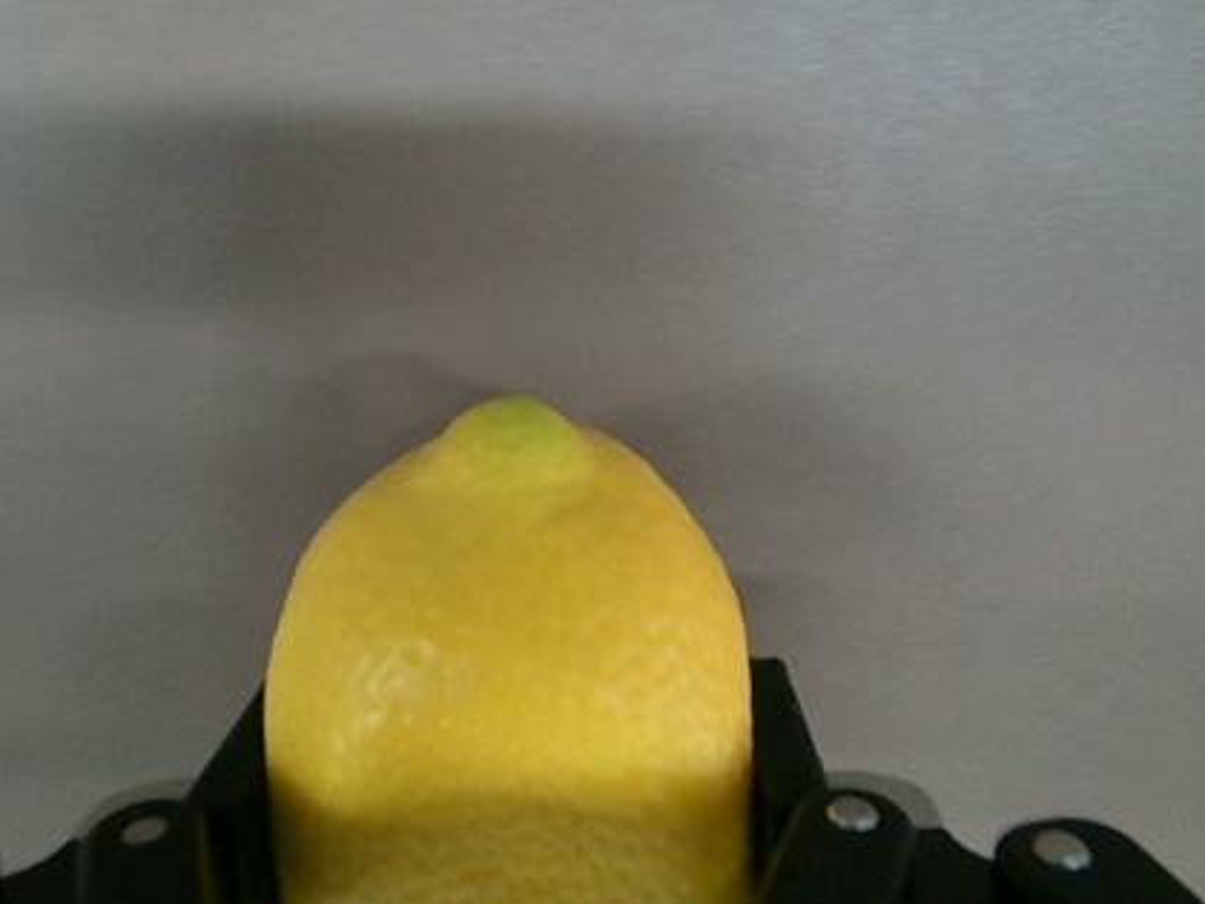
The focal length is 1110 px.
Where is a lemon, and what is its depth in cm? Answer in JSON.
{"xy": [509, 716], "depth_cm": 10.9}
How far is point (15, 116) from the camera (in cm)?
16.7
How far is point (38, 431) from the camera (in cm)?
17.5
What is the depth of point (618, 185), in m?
0.167
